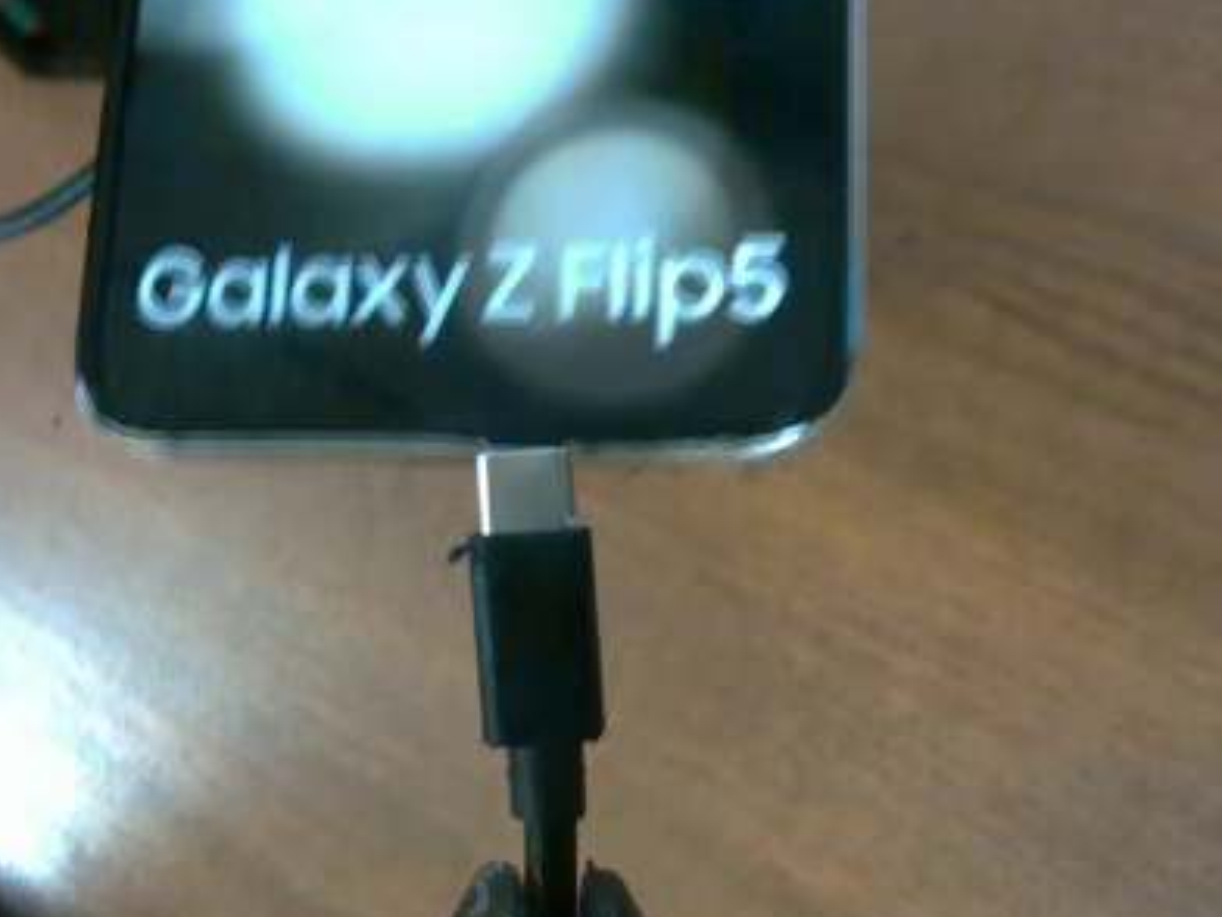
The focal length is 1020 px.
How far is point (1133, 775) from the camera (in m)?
0.27
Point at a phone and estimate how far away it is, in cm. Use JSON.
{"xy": [481, 219], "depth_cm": 8.4}
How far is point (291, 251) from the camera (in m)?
0.09
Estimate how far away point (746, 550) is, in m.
0.31
